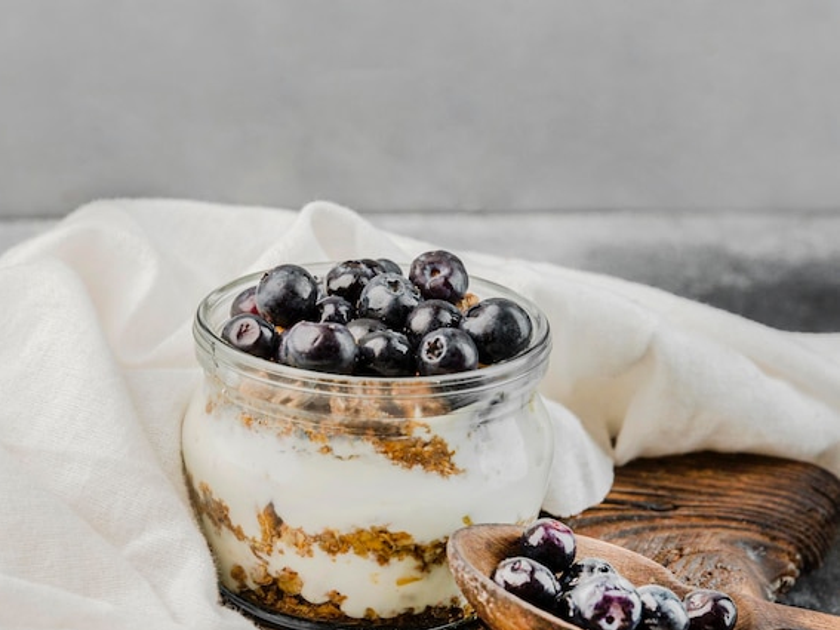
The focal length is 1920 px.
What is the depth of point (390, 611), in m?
0.41
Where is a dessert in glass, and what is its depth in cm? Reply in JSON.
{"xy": [360, 439], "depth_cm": 39.3}
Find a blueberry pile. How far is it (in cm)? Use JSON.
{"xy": [375, 319], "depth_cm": 40.4}
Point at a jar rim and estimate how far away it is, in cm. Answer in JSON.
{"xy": [356, 383], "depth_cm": 38.6}
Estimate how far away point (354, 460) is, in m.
0.39
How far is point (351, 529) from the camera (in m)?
0.40
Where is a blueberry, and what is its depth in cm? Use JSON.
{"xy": [319, 347], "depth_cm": 38.6}
